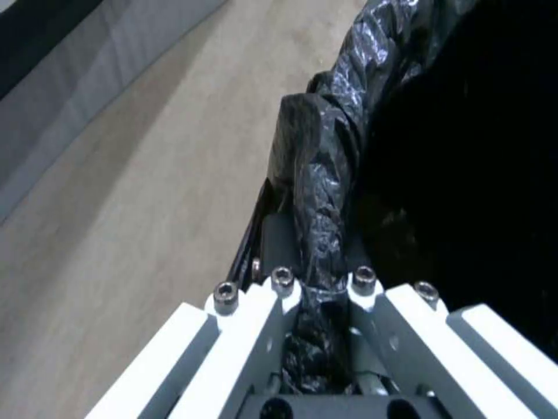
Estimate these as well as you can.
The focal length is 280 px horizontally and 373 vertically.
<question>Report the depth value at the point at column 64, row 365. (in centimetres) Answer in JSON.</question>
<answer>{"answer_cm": 39.9}</answer>
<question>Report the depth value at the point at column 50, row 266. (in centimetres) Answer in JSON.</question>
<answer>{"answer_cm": 46.2}</answer>
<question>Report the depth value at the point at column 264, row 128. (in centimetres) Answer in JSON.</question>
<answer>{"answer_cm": 65.7}</answer>
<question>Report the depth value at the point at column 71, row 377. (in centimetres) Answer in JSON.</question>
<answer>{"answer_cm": 39.4}</answer>
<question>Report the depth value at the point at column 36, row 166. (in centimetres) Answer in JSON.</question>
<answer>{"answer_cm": 50.9}</answer>
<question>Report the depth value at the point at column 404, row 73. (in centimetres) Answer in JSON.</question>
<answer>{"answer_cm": 14.3}</answer>
